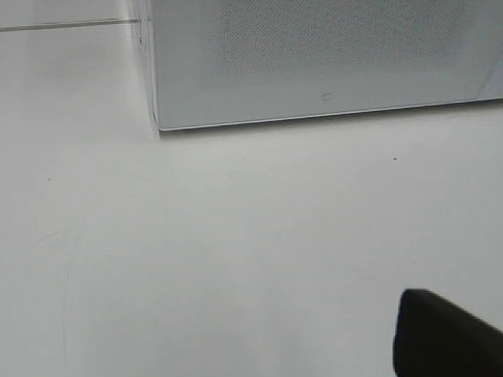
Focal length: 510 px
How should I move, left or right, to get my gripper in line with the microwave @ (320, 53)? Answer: Right for the microwave @ (320, 53).
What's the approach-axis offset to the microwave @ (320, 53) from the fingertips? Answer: Still 15.9 in.
